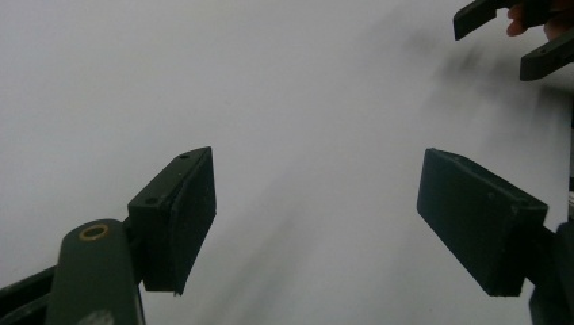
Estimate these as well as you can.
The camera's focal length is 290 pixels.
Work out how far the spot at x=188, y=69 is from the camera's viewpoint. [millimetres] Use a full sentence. In camera coordinates, the spot at x=188, y=69 has a depth of 238 mm.
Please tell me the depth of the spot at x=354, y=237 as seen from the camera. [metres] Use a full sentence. Seen from the camera, the spot at x=354, y=237 lies at a depth of 0.175 m.
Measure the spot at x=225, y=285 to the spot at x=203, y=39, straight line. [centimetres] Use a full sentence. The distance of the spot at x=225, y=285 from the spot at x=203, y=39 is about 21.2 cm.
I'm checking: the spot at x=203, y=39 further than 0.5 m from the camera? No.
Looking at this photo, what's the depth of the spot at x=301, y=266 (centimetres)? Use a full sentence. The distance between the lens and the spot at x=301, y=266 is 16.1 cm.
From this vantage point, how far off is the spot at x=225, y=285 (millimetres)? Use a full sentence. Relative to the camera, the spot at x=225, y=285 sits at a depth of 149 mm.
